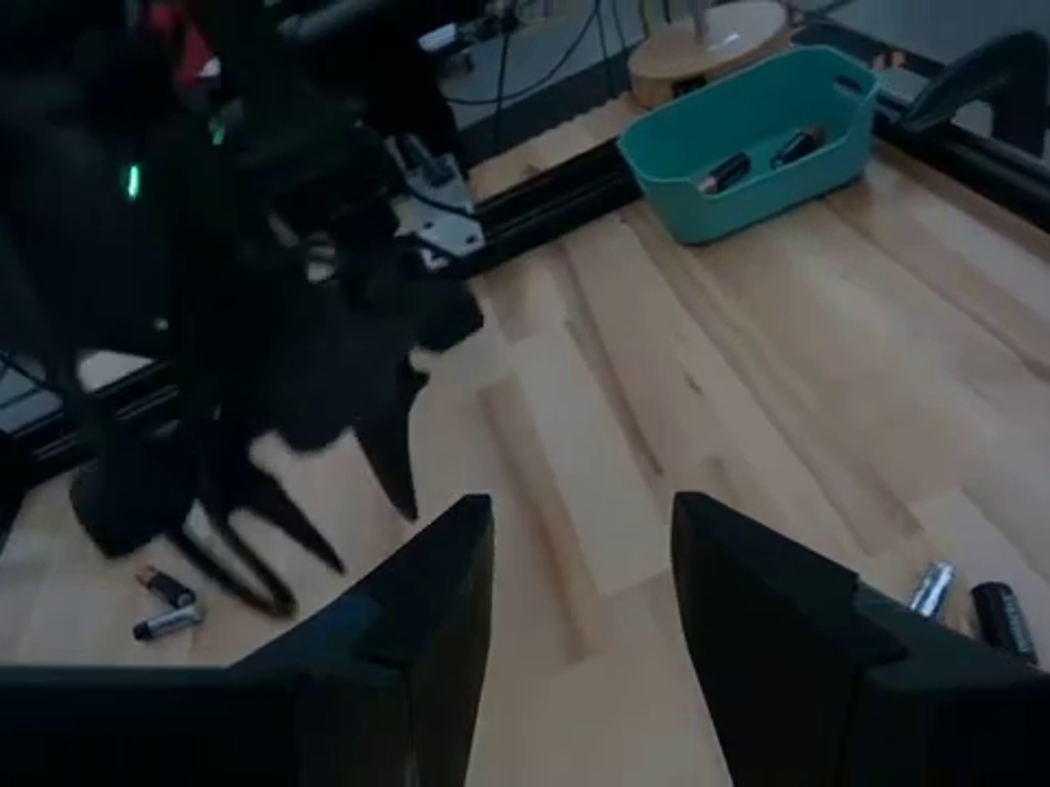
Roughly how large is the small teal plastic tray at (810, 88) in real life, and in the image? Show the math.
Real span: about 15.6 cm
Opposite edges: (645, 191), (874, 92)
Apparent span = sqrt((874 - 645)^2 + (191 - 92)^2) = 249 px
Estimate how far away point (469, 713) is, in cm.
8.4
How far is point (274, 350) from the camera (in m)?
0.256
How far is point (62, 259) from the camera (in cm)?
19.3
